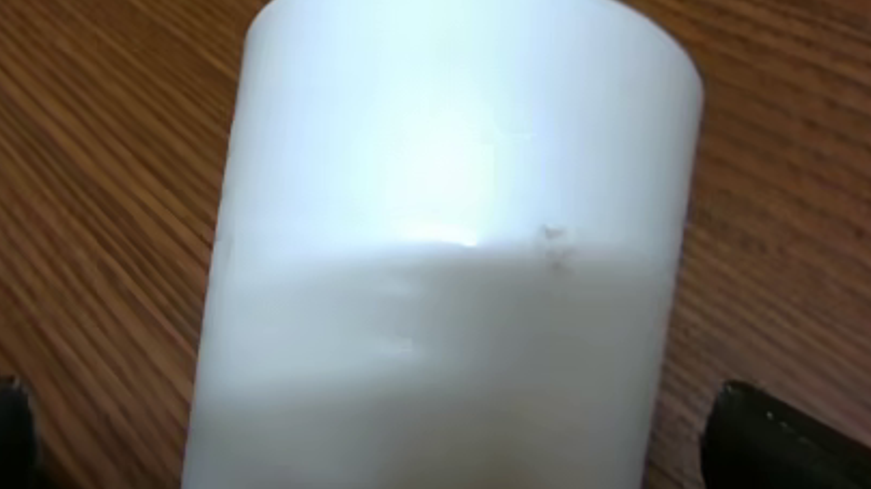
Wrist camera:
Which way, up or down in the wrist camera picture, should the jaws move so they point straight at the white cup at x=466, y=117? Up
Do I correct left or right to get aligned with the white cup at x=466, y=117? Right
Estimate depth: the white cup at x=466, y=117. 8.1cm
